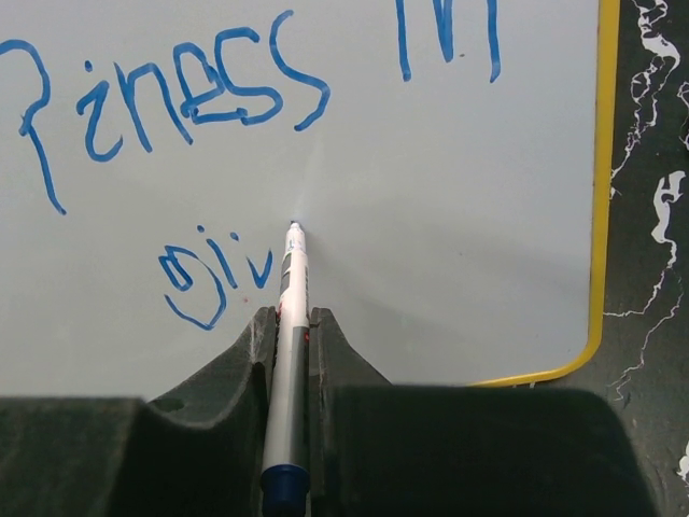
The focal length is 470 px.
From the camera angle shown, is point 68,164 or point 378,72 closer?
point 378,72

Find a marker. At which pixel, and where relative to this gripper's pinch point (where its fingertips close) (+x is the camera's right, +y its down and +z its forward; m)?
[295, 275], offset (-0.001, -0.013, 0.009)

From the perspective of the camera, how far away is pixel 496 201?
193 mm

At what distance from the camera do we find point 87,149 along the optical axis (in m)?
0.185

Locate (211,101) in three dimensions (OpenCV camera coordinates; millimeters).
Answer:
(-50, -59, 174)

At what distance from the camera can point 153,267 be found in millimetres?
215

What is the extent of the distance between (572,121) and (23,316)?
26.8 cm

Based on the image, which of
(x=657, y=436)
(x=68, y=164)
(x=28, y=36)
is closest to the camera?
(x=28, y=36)

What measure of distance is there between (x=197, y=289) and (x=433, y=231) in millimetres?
113

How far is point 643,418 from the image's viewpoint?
0.830 ft

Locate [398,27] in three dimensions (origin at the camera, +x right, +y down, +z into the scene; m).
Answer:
(0.018, -0.078, 0.159)

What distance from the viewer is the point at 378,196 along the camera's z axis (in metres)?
0.194

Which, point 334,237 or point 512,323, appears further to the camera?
point 512,323

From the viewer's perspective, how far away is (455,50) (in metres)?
0.162

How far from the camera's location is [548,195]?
0.191 metres

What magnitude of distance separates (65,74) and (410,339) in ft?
0.620

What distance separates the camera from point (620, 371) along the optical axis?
264 millimetres

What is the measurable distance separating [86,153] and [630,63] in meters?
0.356
